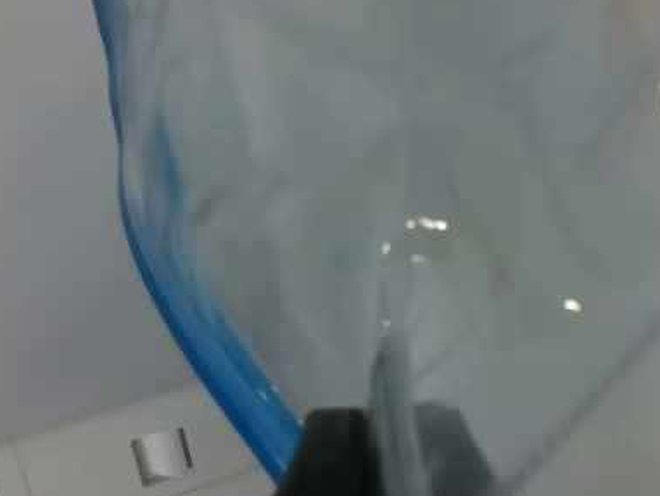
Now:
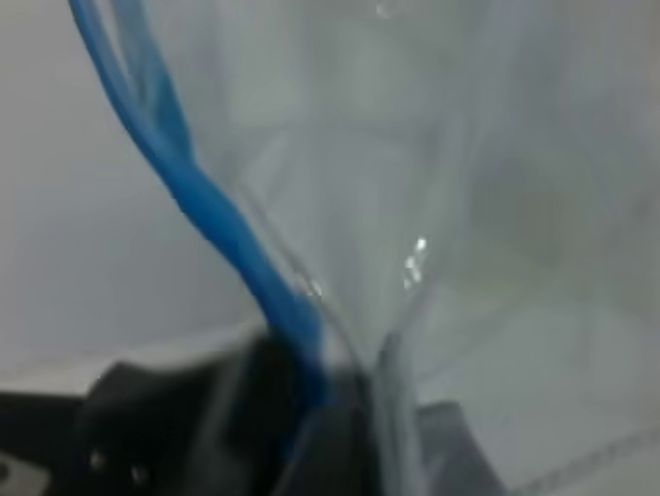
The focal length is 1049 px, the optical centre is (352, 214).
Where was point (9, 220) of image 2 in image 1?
[38, 278]
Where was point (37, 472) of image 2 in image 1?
on the gripper
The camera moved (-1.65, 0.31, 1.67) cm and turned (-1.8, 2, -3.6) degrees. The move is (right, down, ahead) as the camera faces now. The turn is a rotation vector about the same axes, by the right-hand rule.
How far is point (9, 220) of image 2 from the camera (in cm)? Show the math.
Match in image 1: (38, 278)
Lens distortion: small
With the camera's turn undone = (38, 278) rotated by (1.8, -2, 3.6) degrees = (-4, 224)
Shift in x = -4 − 9 = -13 px
Pixels from centre = -4 − 352 = -356 px
Depth = (focal length × move right − pixels from centre × move ahead) / shift = (1049 × (-1.65) − (-356) × 1.67) / (-13) = (-1730.85 − (-594.52)) / (-13) = -1136.33 / (-13) = 87.4 cm
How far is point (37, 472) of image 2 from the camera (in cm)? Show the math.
Match in image 1: it moves with the camera, so can't triangulate
Depth by eye ≈ 10.4 cm
